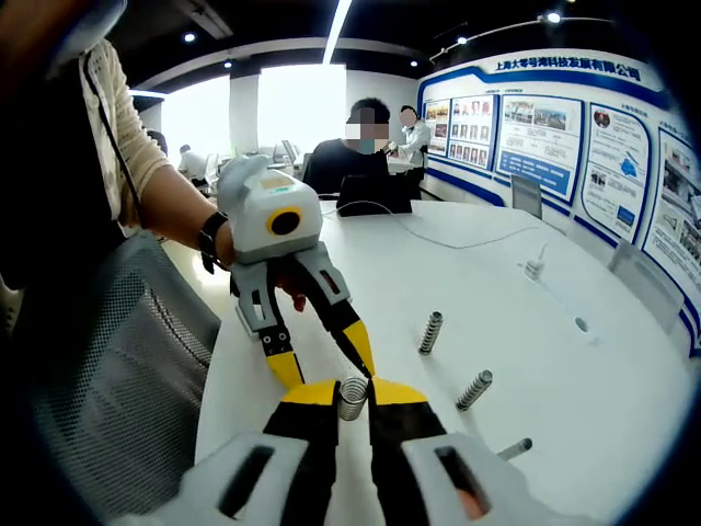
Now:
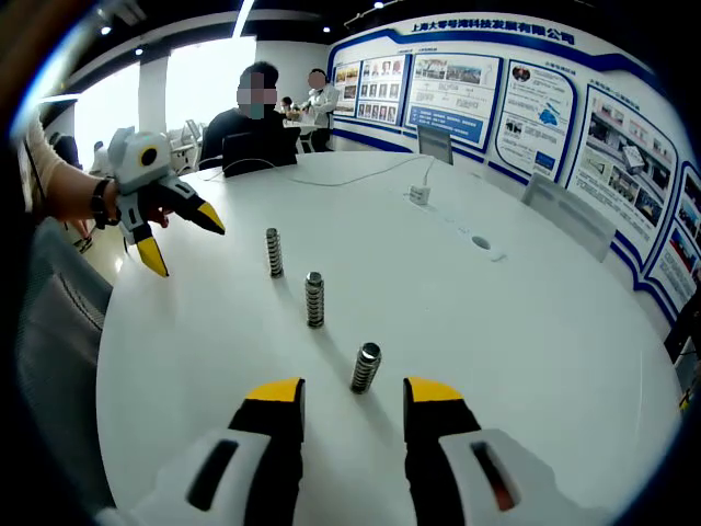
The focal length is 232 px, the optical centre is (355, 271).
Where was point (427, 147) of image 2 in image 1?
[520, 198]
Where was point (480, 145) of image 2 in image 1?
[567, 197]
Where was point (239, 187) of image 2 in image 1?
[356, 230]
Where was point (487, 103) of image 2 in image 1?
[574, 152]
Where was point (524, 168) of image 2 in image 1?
[607, 224]
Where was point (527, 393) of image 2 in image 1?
[593, 468]
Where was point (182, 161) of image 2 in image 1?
hidden
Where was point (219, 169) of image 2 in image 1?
[332, 205]
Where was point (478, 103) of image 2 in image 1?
[564, 151]
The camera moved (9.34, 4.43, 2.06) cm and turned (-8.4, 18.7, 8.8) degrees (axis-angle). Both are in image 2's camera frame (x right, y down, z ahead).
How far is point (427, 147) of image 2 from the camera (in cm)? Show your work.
In image 1: (520, 198)
Lens distortion: too large to triangulate
Depth ≈ 173.0 cm
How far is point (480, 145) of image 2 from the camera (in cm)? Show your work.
In image 1: (567, 197)
Lens distortion: too large to triangulate
Depth ≈ 173.4 cm
